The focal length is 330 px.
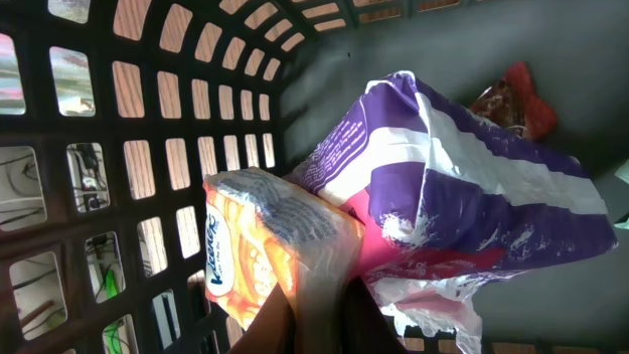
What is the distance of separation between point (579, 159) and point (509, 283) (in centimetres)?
9.4

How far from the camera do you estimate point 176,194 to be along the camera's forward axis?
162 mm

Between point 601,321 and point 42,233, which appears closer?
point 42,233

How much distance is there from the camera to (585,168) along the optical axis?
0.674 ft

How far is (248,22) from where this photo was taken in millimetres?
191

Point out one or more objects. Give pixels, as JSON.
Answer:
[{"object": "dark mesh basket", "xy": [145, 148]}]

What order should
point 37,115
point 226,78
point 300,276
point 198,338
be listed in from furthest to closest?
1. point 226,78
2. point 198,338
3. point 37,115
4. point 300,276

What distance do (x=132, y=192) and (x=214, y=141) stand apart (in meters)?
0.060

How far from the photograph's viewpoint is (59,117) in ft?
0.373

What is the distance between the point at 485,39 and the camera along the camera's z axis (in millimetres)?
212

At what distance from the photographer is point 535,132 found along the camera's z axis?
207 millimetres

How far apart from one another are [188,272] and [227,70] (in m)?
0.117

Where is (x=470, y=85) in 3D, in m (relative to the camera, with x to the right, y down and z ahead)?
(0.106, -0.062, 0.220)

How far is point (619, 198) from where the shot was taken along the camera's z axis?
203mm

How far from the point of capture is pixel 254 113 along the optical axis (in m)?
0.230

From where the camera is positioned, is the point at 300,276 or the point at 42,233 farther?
the point at 42,233

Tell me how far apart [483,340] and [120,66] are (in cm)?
28.0

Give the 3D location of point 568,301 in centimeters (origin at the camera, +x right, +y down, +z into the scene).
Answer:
(17.2, 8.4, 21.7)
